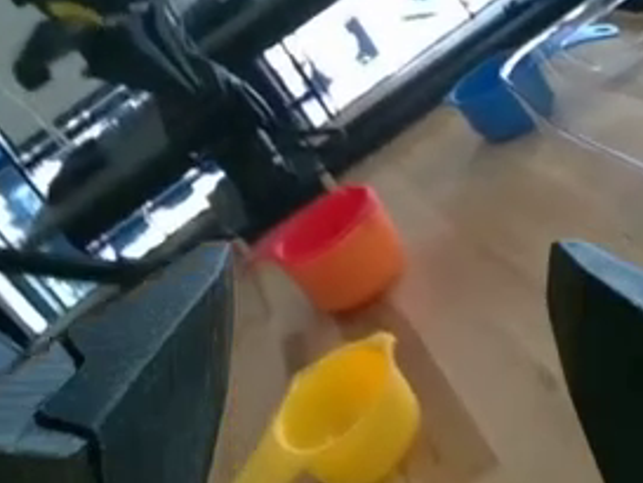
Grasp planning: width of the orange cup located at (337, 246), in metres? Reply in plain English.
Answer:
Width-wise, the orange cup located at (337, 246) comes in at 0.077 metres.
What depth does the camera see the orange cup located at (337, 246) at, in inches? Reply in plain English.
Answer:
In camera coordinates, the orange cup located at (337, 246) has a depth of 20.0 inches.
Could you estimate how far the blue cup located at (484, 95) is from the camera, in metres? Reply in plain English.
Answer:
In camera coordinates, the blue cup located at (484, 95) has a depth of 0.655 metres.
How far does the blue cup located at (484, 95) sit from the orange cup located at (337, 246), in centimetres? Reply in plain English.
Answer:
The Euclidean distance from the orange cup located at (337, 246) to the blue cup located at (484, 95) measures 22.3 centimetres.
